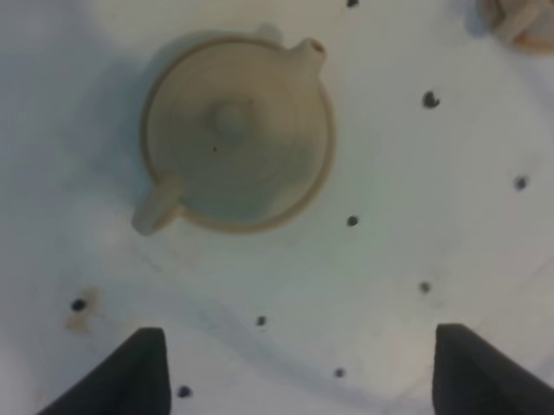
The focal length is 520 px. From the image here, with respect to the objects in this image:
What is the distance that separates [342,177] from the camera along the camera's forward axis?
1.021 feet

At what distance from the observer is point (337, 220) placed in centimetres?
31.2

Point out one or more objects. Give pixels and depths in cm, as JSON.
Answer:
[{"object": "spout", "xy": [313, 50], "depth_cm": 28.7}, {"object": "handle", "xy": [157, 210], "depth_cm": 27.9}]

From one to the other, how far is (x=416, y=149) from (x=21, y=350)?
0.257 meters

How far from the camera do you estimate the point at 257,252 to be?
1.013 feet

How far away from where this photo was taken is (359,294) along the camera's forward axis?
314 millimetres

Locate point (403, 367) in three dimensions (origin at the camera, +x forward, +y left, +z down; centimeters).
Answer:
(31.6, -7.3, 9.4)

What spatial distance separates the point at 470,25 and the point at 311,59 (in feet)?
0.347

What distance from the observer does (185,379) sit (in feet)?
1.008

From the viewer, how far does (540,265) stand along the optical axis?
32.6 centimetres

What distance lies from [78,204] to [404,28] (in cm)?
21.6

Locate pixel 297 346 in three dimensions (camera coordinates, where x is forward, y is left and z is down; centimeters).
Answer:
(31.1, -0.9, 8.0)

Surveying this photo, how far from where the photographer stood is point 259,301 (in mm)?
310

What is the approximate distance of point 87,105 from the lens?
0.984 ft

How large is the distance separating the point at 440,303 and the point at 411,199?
0.066 meters
